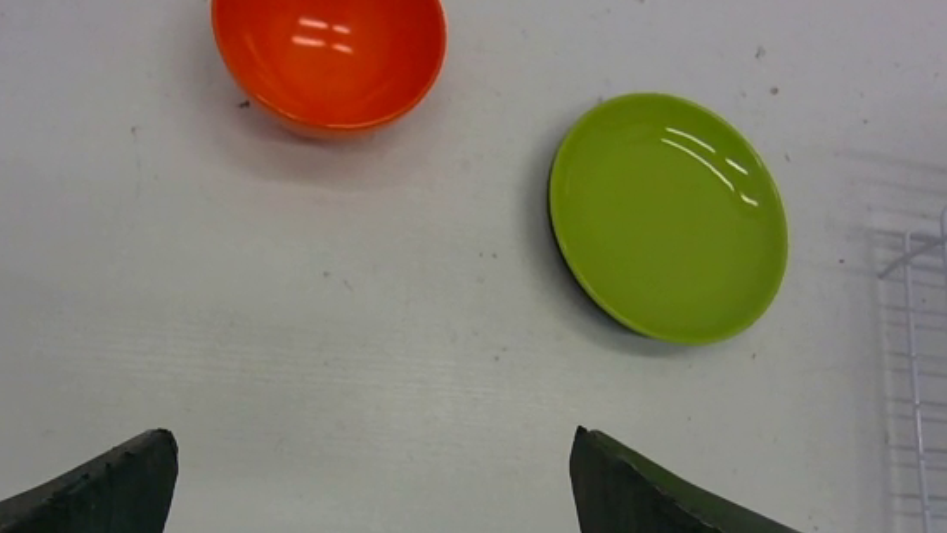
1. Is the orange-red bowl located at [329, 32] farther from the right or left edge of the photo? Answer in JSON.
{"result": "right"}
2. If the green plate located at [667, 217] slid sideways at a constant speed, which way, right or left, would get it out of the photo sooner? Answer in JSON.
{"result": "right"}
